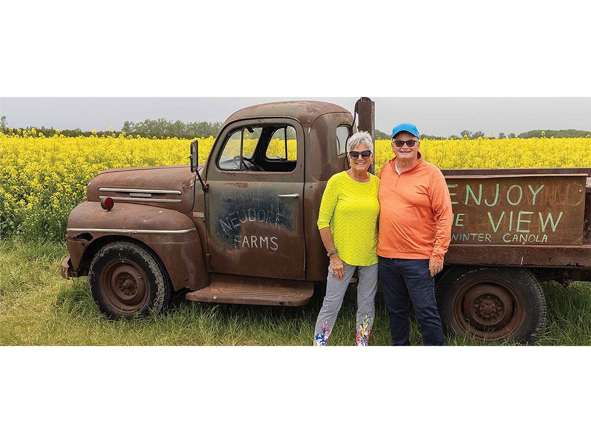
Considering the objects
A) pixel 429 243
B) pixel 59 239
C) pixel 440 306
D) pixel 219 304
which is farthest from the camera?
pixel 59 239

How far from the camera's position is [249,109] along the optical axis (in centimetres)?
486

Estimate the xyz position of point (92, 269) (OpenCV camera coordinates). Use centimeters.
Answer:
(-203, 48, 519)

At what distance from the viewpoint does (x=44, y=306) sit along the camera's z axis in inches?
227

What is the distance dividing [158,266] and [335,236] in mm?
1948

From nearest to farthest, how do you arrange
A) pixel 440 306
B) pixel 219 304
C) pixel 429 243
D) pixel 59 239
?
1. pixel 429 243
2. pixel 440 306
3. pixel 219 304
4. pixel 59 239

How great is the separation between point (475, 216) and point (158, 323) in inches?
120

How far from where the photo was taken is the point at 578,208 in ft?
13.2

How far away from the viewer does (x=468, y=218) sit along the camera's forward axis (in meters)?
4.25

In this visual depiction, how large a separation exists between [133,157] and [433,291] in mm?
6523

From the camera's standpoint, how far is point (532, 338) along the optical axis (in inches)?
171

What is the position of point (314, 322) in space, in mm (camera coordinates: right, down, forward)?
(186, 969, 5016)

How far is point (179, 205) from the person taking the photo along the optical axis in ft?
16.8

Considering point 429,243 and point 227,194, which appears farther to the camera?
point 227,194

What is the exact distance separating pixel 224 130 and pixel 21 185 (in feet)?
17.1

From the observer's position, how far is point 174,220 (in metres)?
4.95

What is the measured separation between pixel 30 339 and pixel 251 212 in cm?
248

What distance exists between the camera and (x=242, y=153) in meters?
4.98

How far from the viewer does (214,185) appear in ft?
16.2

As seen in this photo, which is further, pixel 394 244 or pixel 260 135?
pixel 260 135

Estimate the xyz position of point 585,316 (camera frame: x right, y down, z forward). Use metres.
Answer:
(2.70, 0.88, 4.86)

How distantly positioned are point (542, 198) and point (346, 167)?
1.71m

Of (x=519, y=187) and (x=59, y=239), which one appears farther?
(x=59, y=239)
